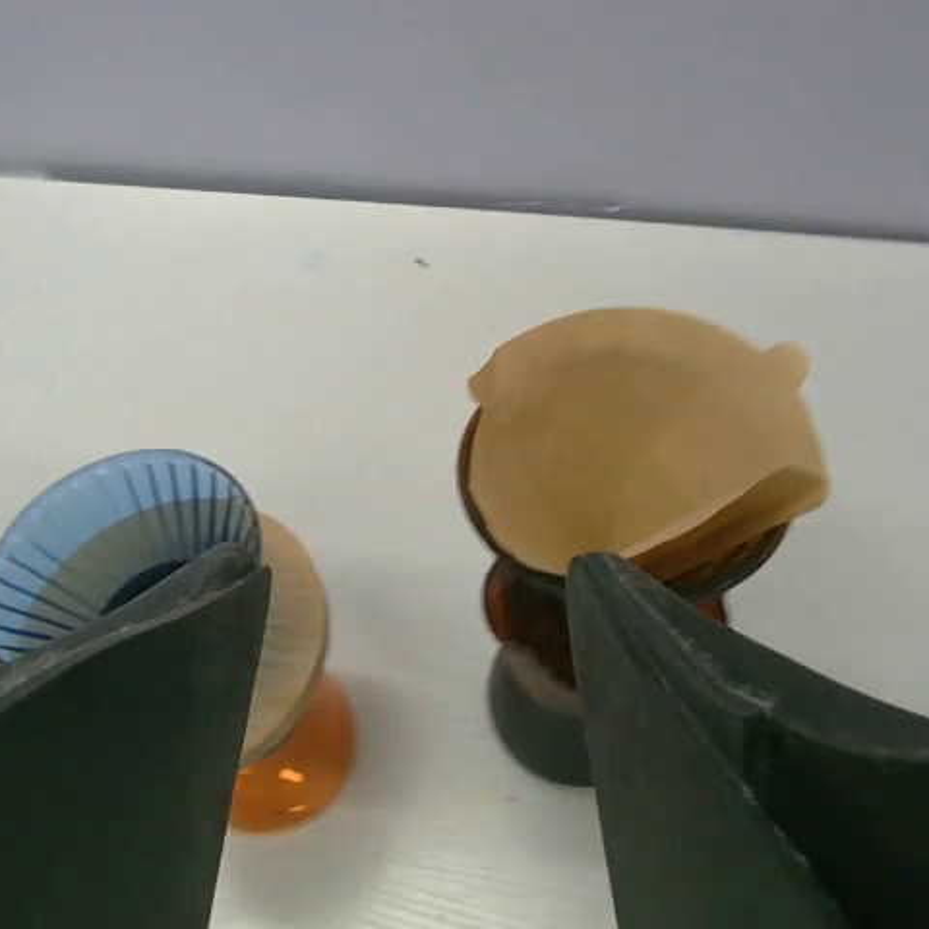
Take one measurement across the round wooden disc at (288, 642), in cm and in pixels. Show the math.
Real size ≈ 7.3 cm
Endpoints: (281, 741), (297, 538)
Size in the image = √((297 - 281)² + (741 - 538)²) = 204 px
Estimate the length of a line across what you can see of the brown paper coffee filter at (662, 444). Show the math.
Real size ≈ 10.0 cm
Endpoints: (473, 444), (817, 444)
Size in the image = 817 - 473 = 344 px
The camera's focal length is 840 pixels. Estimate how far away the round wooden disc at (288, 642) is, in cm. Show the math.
Depth = focal length × real size / size in the image = 840 × 7.3 / 204 = 30.1 cm
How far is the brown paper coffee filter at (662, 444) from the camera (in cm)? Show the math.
Depth = focal length × real size / size in the image = 840 × 10.0 / 344 = 24.4 cm
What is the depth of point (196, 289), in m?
0.657
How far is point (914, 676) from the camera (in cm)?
42.4
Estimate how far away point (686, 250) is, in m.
0.634
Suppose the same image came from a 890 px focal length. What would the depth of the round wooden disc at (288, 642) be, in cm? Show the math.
Depth = focal length × real size / size in the image = 890 × 7.3 / 204 = 31.8 cm
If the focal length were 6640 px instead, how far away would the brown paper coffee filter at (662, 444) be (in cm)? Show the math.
Depth = focal length × real size / size in the image = 6640 × 10.0 / 344 = 193.0 cm
